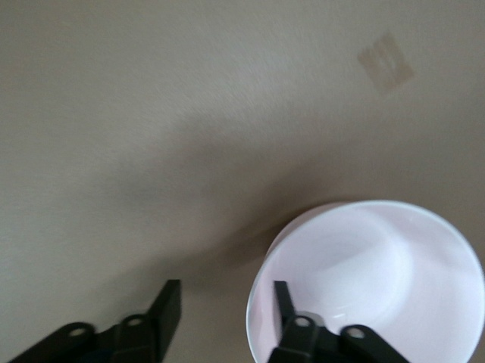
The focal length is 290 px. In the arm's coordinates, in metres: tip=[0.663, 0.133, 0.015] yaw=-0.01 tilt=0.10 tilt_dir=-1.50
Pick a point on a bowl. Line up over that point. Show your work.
Bowl: at (371, 280)
Where the gripper would land: (228, 273)
Error right in the image ≈ 0.091 m
Error up in the image ≈ -0.004 m
Image right, in the arm's axes = (cos(yaw), sin(yaw)) = (cos(-0.01), sin(-0.01)) = (1.000, -0.010)
Image up, in the arm's axes = (-sin(yaw), cos(yaw)) = (0.010, 1.000)
Move = error right × image right + error up × image up = 0.091 × (1.000, -0.010) + (-0.004) × (0.010, 1.000) = (0.091, -0.005) m
Target = tip + move = (0.663, 0.133) + (0.091, -0.005) = (0.754, 0.128) m
Length of the move = √(0.091² + (-0.005)²) = 0.091 m
Lined up before moving (within 0.02 m)? 0.091 ≥ 0.02, so no
